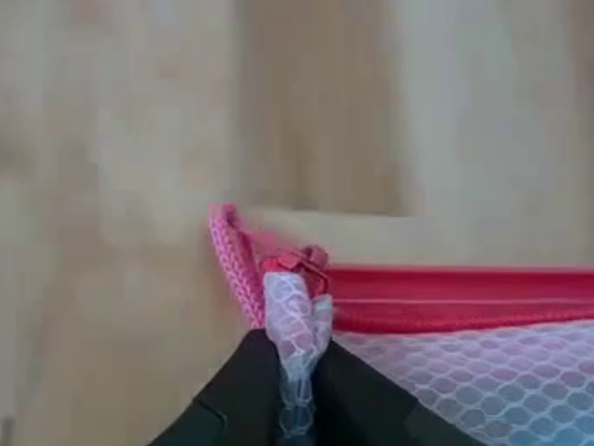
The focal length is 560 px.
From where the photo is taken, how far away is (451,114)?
0.17m

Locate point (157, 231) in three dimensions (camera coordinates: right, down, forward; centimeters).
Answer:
(-3.3, 0.2, 13.0)

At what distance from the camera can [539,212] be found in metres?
0.16

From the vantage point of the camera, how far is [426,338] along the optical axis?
0.438 feet

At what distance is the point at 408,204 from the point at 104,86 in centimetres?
8.4

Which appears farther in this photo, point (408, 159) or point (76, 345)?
point (408, 159)

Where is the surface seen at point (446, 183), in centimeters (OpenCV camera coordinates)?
(4.0, -1.1, 15.7)

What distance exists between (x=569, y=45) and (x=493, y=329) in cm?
10.2

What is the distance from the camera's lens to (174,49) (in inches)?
5.76

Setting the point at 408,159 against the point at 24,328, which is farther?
the point at 408,159

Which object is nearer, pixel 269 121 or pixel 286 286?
pixel 286 286

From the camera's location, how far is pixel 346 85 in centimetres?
15.8

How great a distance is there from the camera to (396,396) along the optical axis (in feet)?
0.25

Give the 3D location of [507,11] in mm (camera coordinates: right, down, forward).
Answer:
(64, -65, 184)

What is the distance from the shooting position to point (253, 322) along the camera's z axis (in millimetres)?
126

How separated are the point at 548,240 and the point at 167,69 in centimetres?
11.3

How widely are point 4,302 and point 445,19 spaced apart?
14.6 cm

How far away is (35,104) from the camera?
13.1 centimetres

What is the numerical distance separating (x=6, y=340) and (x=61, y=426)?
2.2cm

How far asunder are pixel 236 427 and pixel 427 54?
13.6 centimetres

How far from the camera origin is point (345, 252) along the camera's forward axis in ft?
0.47
